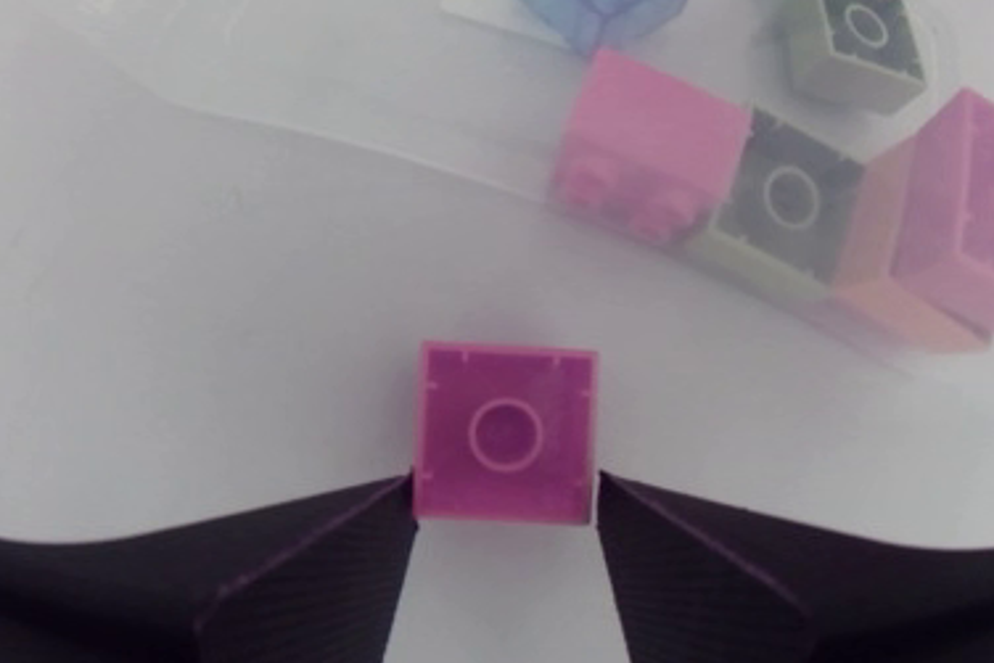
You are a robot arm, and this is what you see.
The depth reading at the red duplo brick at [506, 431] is 12.7cm.
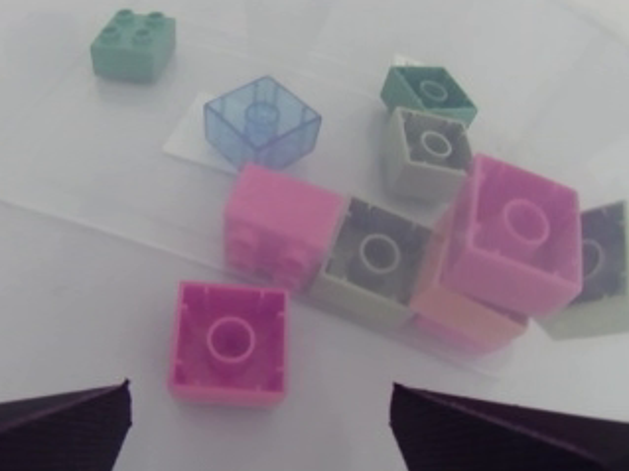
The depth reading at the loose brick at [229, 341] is 12.8cm.
